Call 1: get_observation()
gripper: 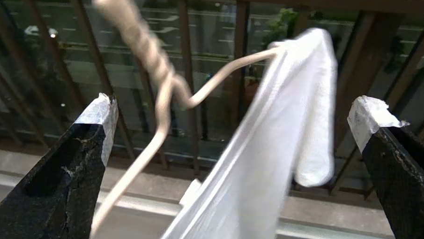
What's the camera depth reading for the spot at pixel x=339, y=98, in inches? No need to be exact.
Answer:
It's roughly 31 in from the lens.
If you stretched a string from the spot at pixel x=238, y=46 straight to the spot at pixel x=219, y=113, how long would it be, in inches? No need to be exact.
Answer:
I'd say 11 in.
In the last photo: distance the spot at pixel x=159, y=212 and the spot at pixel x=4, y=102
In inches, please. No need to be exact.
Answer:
Around 31 in, point to point.
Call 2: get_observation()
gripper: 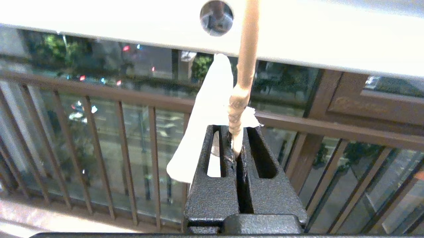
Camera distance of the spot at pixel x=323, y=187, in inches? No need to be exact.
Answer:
Looks like 31 in.
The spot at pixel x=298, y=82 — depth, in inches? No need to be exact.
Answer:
Approximately 26 in.
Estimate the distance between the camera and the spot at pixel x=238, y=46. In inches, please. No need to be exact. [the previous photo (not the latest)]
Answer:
I'd estimate 29 in.
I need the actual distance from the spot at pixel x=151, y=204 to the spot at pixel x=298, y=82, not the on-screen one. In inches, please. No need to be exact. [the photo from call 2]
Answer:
Approximately 36 in.
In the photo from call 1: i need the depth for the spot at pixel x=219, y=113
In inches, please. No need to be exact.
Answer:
38 in.
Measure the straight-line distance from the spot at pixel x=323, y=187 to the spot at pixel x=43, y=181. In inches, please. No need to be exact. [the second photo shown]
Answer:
I get 55 in.
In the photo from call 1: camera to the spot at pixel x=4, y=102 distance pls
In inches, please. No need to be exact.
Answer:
Roughly 45 in from the viewpoint.
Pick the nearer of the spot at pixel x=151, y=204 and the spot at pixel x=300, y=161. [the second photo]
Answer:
The nearer one is the spot at pixel x=300, y=161.
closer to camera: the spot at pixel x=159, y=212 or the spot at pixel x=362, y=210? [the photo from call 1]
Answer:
The spot at pixel x=362, y=210 is closest.
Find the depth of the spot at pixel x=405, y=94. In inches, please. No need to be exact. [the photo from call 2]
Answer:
Around 23 in.
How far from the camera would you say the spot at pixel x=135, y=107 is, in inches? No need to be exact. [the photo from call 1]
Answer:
Somewhere near 40 in.
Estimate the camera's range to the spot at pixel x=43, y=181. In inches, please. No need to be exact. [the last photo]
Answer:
Roughly 46 in from the viewpoint.
